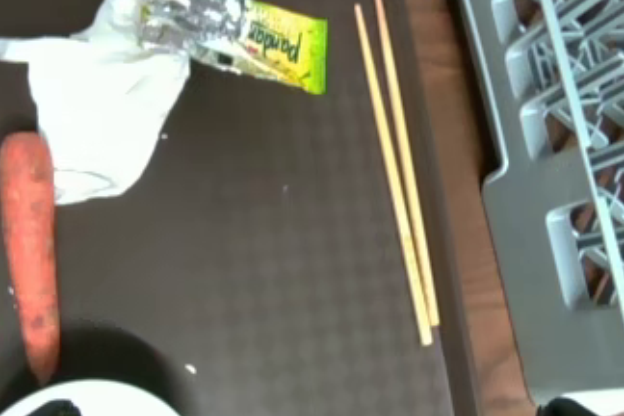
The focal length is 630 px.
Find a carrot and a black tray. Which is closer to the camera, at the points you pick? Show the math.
Carrot: pixel (27, 193), depth ≈ 33.6 cm
Black tray: pixel (234, 278), depth ≈ 38.4 cm
Depths: 33.6 < 38.4
Answer: carrot
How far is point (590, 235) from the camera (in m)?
0.375
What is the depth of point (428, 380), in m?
0.407
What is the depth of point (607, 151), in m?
0.435
